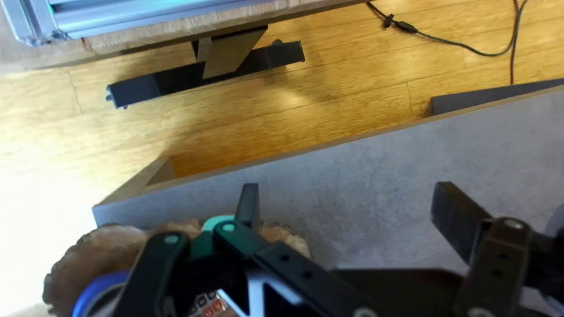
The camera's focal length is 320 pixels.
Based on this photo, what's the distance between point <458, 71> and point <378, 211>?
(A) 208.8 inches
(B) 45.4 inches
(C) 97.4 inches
(B)
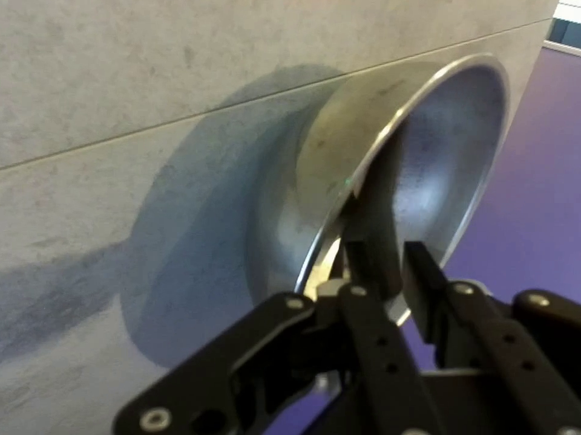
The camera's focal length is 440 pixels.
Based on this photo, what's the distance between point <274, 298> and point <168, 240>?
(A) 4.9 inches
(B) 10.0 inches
(A)
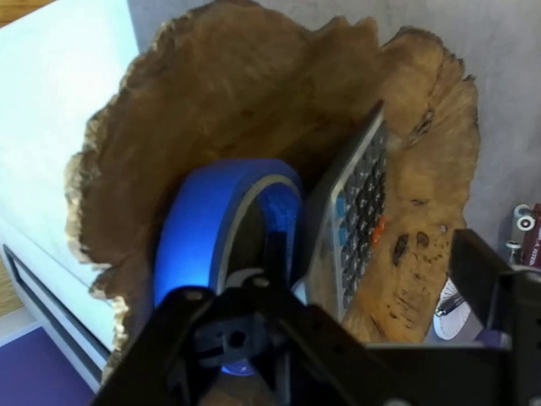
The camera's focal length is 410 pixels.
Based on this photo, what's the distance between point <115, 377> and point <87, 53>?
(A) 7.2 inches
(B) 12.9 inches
(A)
